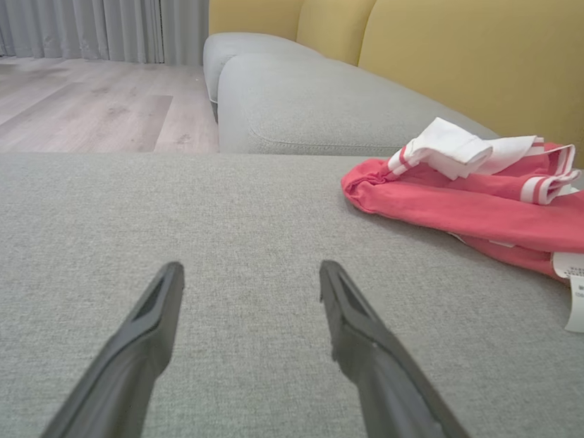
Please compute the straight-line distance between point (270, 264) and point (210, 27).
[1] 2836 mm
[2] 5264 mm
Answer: [1]
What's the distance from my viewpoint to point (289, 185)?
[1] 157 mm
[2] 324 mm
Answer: [2]
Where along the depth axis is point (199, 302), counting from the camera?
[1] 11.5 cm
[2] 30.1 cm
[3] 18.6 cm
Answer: [3]
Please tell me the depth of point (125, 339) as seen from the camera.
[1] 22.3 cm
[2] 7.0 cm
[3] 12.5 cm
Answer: [2]
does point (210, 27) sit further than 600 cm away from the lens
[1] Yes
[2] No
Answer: [2]
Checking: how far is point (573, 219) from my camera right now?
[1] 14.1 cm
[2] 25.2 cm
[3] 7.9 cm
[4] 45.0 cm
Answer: [2]
